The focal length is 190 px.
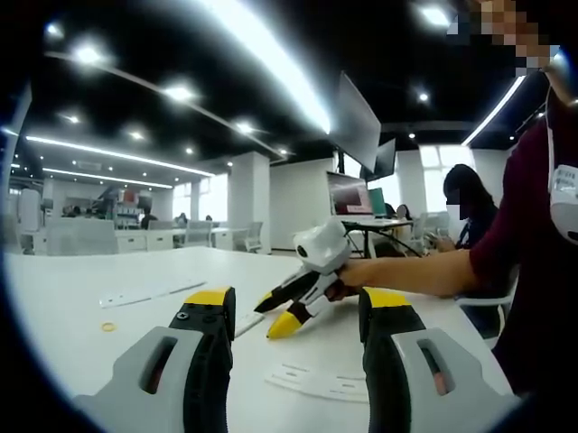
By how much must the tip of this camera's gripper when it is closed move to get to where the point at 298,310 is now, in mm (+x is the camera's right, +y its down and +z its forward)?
(8, 93, 127)

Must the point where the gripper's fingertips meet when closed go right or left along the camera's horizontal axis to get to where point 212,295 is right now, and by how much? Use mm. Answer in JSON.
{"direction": "left", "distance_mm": 47}

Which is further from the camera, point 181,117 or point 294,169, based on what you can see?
point 294,169

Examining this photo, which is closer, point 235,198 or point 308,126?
point 308,126

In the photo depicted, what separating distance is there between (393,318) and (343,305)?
0.340 meters

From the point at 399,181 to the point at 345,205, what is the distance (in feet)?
12.808

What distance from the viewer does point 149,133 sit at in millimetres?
3020

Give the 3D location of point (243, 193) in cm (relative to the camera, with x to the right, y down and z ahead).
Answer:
(-126.0, -45.9, 459.0)

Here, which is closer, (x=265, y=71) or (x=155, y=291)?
(x=155, y=291)

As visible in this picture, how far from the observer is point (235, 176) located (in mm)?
4760

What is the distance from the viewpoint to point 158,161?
4165 mm

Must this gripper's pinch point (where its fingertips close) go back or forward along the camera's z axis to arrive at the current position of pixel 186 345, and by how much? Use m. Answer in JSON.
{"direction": "back", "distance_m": 0.069}

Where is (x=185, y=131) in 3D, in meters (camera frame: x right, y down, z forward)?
(-2.299, -1.707, 3.303)

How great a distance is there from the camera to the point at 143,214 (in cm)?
340.9

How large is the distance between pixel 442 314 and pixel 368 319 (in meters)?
0.300

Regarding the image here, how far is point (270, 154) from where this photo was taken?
4896mm

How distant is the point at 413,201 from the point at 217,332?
4722 millimetres

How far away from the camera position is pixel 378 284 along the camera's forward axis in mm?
302

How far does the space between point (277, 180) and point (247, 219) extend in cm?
154.8

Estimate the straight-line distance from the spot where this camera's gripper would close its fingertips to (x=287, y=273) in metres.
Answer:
0.472

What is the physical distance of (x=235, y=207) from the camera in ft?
15.271

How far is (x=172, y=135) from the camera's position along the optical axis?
10.938 ft

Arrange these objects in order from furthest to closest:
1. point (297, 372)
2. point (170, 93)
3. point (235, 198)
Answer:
point (235, 198) > point (170, 93) > point (297, 372)

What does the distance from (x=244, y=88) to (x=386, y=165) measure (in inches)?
91.70

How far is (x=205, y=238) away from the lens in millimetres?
2610

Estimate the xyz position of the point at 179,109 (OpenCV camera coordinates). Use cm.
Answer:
(-206.5, -183.7, 260.5)

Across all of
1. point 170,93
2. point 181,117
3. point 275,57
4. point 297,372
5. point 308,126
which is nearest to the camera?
point 297,372
